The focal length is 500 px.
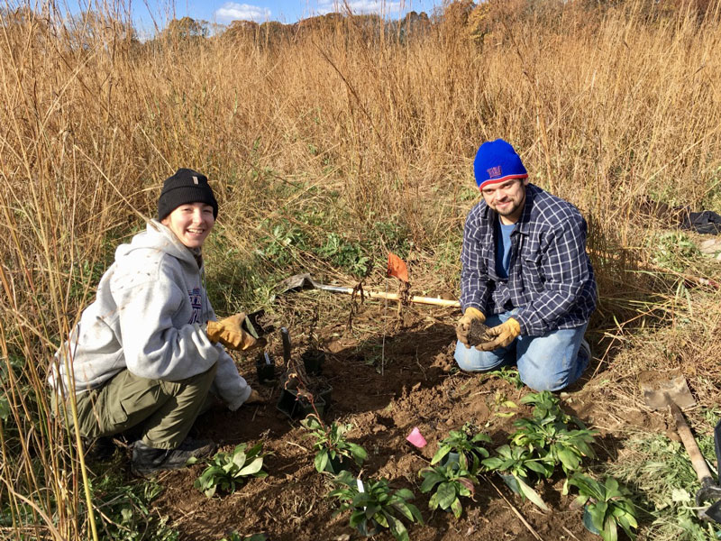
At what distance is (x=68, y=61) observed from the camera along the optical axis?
308cm

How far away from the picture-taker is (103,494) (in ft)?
6.20

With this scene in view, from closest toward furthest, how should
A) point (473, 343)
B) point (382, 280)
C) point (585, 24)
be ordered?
point (473, 343) < point (382, 280) < point (585, 24)

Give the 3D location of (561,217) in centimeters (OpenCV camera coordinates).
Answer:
(90, -24, 223)

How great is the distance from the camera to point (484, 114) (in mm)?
4848

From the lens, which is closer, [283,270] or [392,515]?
[392,515]

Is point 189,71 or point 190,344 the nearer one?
point 190,344

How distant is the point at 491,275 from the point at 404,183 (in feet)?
4.63

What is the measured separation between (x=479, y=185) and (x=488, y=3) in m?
3.10

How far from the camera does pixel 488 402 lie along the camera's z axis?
2.41 metres

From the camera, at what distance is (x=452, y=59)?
4402 millimetres

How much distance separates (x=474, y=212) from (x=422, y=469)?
1.24m

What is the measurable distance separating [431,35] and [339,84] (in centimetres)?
99

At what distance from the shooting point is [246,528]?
1771 mm

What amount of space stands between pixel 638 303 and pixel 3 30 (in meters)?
3.43

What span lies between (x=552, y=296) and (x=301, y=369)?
123 cm

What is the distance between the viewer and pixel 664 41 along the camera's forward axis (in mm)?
5020

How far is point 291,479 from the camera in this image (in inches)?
78.4

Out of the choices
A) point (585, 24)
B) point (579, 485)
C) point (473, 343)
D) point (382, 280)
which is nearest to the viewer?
point (579, 485)

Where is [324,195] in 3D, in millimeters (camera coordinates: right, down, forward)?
(-297, -627, 4148)

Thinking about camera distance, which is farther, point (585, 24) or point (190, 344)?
point (585, 24)

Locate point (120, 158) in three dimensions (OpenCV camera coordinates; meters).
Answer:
(-1.67, -0.78, 3.46)

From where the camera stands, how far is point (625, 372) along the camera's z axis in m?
2.46
